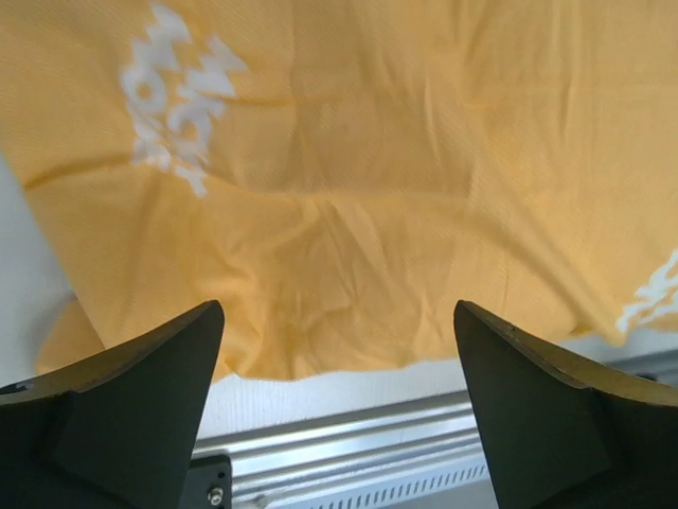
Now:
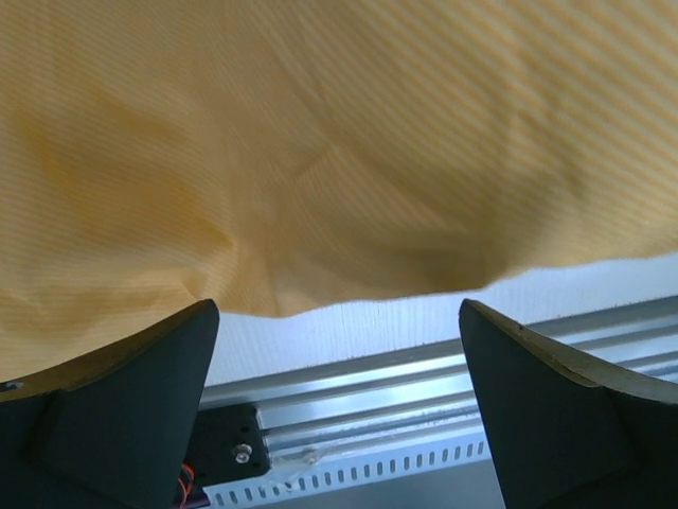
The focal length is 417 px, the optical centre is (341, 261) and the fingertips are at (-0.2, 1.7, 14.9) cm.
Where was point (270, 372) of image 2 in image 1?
[249, 428]
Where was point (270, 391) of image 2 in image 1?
[244, 445]
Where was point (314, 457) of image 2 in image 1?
[265, 502]
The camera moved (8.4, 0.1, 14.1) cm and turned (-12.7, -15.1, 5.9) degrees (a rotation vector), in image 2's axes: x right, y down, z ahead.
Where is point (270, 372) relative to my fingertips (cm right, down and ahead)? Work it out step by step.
In image 1: (249, 428)
Lens distortion: small
Corrected for the turn = (249, 428) rotated by (12.7, 15.1, -5.9) degrees = (374, 328)
Shift in x = 374 - 270 = 104 px
Pixels from centre = 374 - 341 = 33 px
Depth = (focal length * move right - pixels from centre * move ahead) / shift = (417 * 8.4 - 33 * 14.1) / 104 = (3502.8 - 465.3) / 104 = 3037.5 / 104 = 29.2 cm
Right of the camera = (x - centre x) * depth / focal length = (270 - 341) * 29.2 / 417 = -5.0 cm
Down from the camera = (y - centre y) * depth / focal length = (372 - 261) * 29.2 / 417 = 7.8 cm
Offset = (right, down, depth) - fingertips = (-5.0, 7.8, 29.2) - (-0.2, 1.7, 14.9) = (-4.8, 6.1, 14.3) cm
Is that point where the fingertips would close? no
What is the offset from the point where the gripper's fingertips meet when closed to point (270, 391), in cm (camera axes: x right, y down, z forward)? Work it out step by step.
In image 1: (244, 445)
Lens distortion: small
Corrected for the turn = (244, 445) rotated by (12.7, 15.1, -5.9) degrees = (372, 343)
Shift in x = 372 - 270 = 102 px
Pixels from centre = 372 - 341 = 31 px
Depth = (focal length * move right - pixels from centre * move ahead) / shift = (417 * 8.4 - 31 * 14.1) / 102 = (3502.8 - 437.1) / 102 = 3065.7 / 102 = 30.1 cm
Right of the camera = (x - centre x) * depth / focal length = (270 - 341) * 30.1 / 417 = -5.1 cm
Down from the camera = (y - centre y) * depth / focal length = (391 - 261) * 30.1 / 417 = 9.4 cm
Offset = (right, down, depth) - fingertips = (-5.1, 9.4, 30.1) - (-0.2, 1.7, 14.9) = (-4.9, 7.7, 15.2) cm
Is that point where the fingertips would close? no
